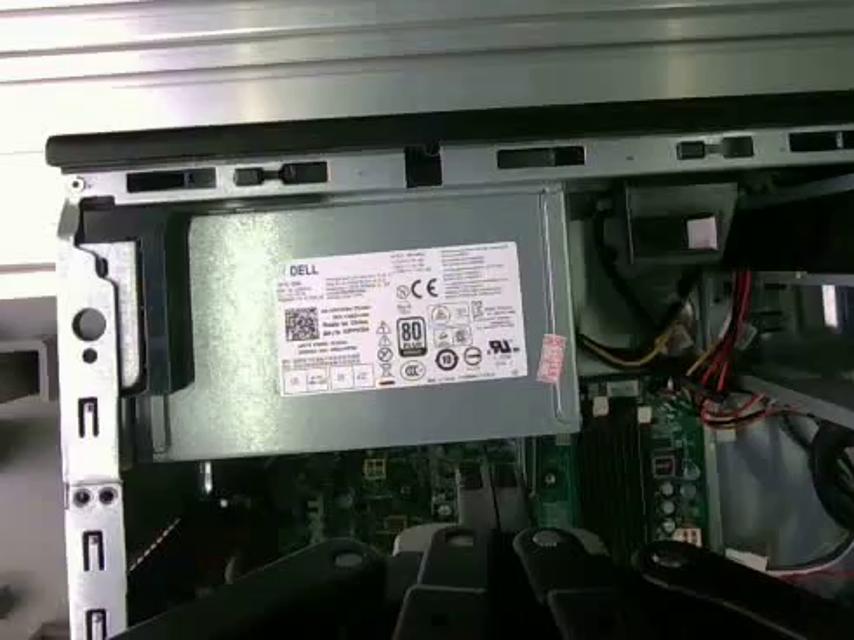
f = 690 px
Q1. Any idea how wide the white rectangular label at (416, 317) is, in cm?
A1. 4.2

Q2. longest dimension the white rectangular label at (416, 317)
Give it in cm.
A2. 7.6

